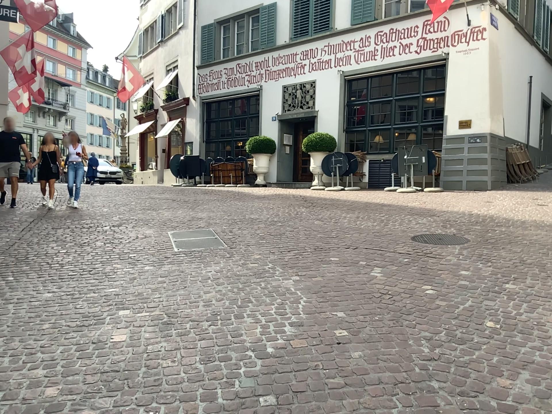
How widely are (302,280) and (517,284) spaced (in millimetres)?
1966

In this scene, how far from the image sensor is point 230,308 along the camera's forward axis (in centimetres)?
371

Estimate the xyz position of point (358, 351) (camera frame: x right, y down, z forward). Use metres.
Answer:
(0.55, 0.92, 2.94)

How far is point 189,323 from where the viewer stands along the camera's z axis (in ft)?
11.2

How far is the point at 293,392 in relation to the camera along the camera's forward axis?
2.47m

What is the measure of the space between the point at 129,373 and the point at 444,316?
2292mm

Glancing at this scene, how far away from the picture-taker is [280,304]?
3812mm

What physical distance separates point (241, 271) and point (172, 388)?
2.28 meters

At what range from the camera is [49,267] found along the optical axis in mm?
4852

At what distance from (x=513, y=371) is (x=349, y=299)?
57.1 inches

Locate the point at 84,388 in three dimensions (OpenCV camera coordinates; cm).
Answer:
(-103, 100, 253)

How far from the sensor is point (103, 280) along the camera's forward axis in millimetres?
4445

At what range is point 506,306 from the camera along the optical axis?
12.0ft

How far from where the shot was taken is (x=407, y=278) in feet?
14.8

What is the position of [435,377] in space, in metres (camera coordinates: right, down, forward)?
(0.94, 0.97, 2.62)

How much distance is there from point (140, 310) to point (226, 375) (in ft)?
4.27

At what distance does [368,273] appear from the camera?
4.70m
